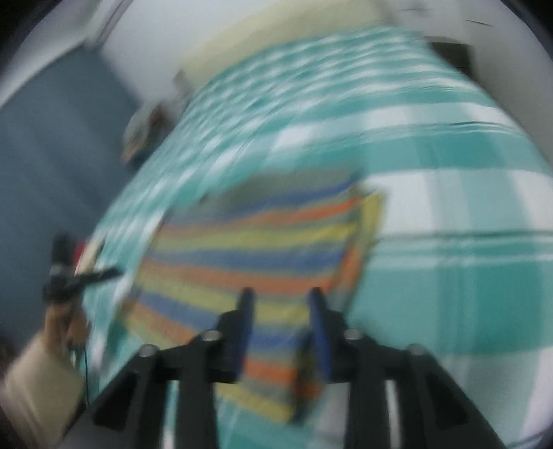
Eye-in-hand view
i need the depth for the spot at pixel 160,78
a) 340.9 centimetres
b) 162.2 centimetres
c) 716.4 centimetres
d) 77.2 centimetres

b

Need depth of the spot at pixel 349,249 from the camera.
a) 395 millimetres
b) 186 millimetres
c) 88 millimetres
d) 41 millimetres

b

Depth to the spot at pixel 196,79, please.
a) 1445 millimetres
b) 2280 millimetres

a

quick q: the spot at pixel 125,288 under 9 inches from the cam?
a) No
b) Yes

a

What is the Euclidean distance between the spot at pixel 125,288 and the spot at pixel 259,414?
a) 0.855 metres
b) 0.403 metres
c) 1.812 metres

b

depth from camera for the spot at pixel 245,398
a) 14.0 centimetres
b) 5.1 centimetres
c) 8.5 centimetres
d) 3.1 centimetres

a

